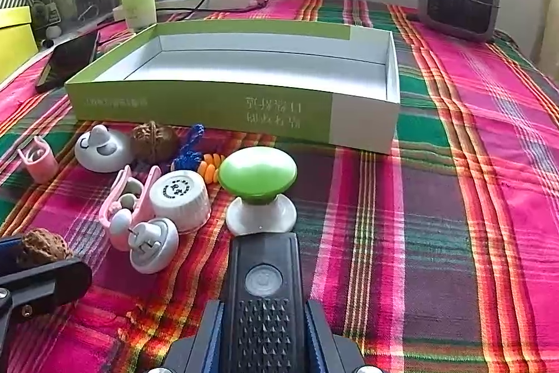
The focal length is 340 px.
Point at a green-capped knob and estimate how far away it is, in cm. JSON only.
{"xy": [254, 175], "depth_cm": 13.9}
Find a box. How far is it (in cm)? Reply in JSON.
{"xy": [263, 54], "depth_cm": 29.6}
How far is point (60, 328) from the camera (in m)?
0.127
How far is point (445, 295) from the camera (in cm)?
12.8
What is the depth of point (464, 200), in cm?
16.3
